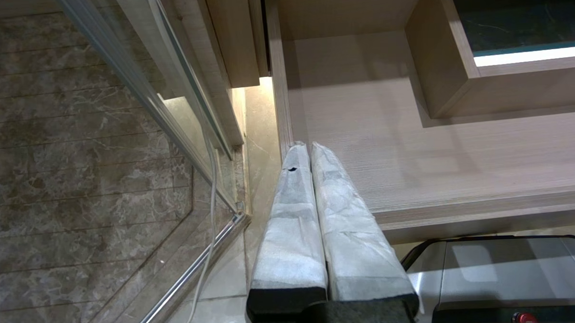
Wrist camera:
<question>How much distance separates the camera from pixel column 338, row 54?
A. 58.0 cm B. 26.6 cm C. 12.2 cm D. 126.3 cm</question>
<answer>A</answer>
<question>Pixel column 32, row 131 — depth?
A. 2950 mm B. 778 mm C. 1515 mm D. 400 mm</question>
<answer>B</answer>
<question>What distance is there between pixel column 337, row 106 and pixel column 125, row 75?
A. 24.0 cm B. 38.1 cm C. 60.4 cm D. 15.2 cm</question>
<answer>B</answer>
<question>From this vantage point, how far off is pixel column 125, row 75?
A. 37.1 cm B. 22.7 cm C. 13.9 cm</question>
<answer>B</answer>
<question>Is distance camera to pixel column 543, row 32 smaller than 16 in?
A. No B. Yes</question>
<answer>A</answer>
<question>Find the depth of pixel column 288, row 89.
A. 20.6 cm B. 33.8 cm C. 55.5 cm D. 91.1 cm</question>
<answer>C</answer>
